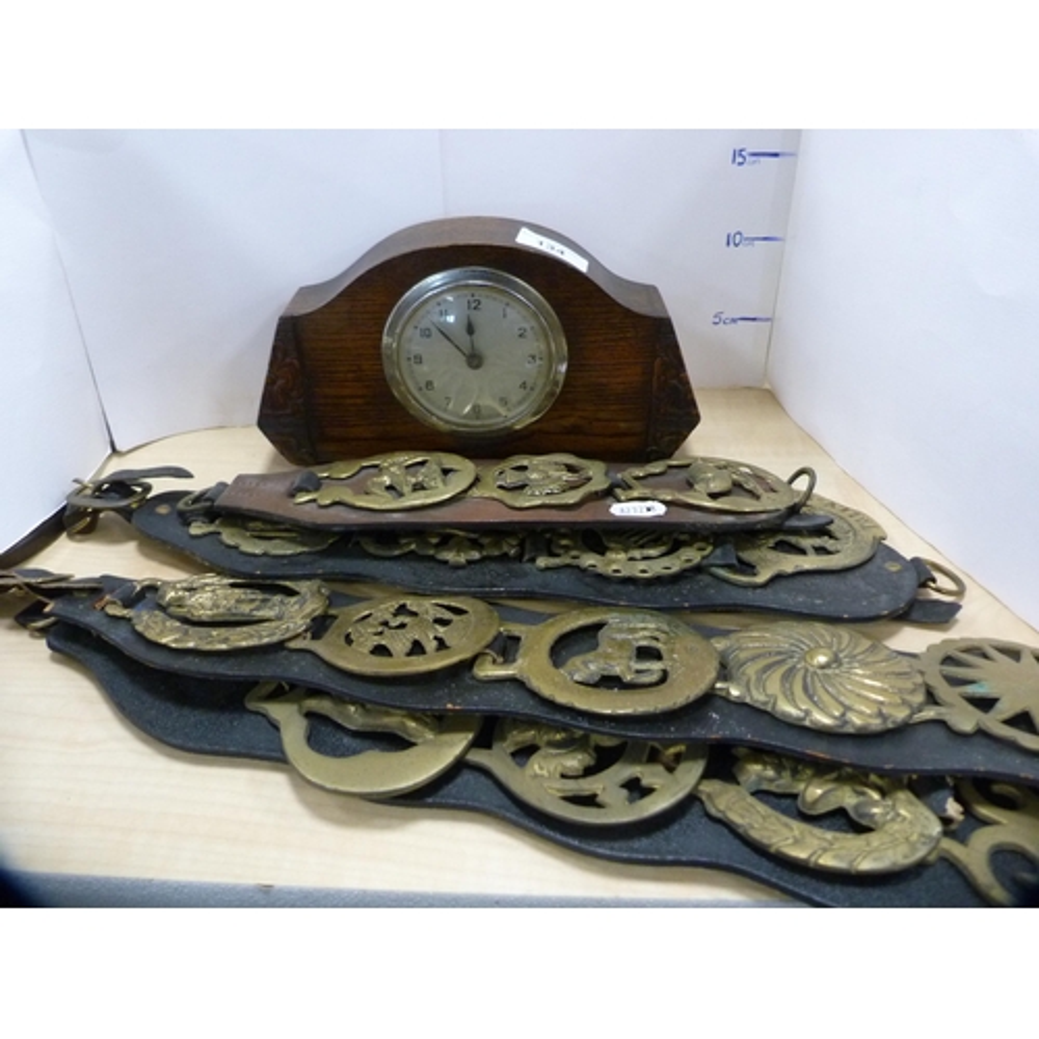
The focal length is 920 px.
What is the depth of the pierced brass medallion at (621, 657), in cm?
32.9
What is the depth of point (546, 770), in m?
0.31
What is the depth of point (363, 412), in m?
0.47
